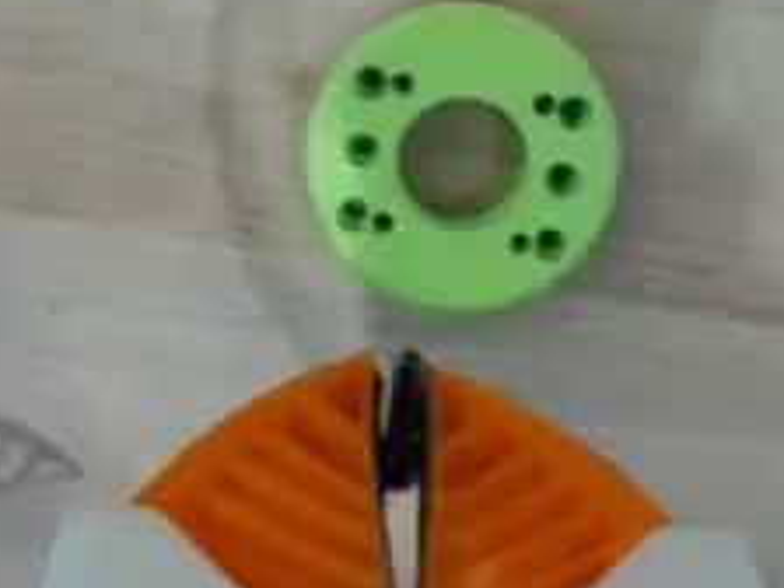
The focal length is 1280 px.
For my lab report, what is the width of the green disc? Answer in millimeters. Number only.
88
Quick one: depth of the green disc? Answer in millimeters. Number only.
379
